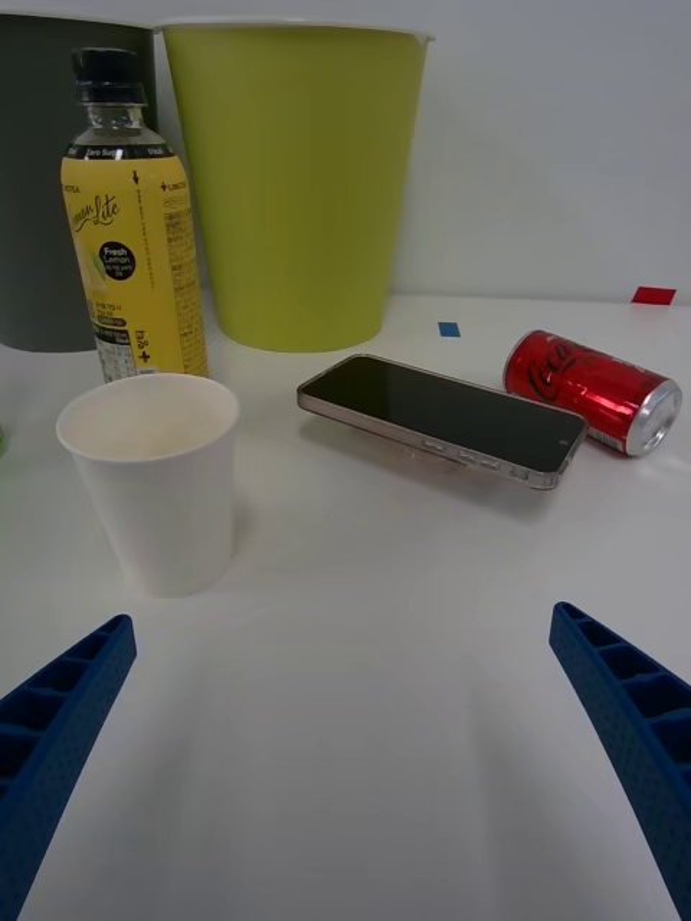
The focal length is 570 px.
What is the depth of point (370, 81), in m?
0.376
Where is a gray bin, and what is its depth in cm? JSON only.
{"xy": [42, 295], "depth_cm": 44.0}
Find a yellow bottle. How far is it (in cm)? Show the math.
Pixel: (128, 209)
Endpoints: (70, 220), (189, 207)
Size in the image = sqrt((189 - 70)^2 + (220 - 207)^2) = 120 px
Actual size ≈ 6.0 cm
Depth = focal length * actual size / size in the image = 570 * 6.0 / 120 = 28.5 cm
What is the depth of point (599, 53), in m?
0.500
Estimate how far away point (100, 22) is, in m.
0.362
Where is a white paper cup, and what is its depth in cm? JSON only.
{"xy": [159, 471], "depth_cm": 20.5}
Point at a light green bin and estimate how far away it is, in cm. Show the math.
Pixel: (298, 164)
Endpoints: (288, 350), (296, 22)
Size in the image = sqrt((296 - 288)^2 + (350 - 22)^2) = 328 px
Actual size ≈ 22.7 cm
Depth = focal length * actual size / size in the image = 570 * 22.7 / 328 = 39.4 cm
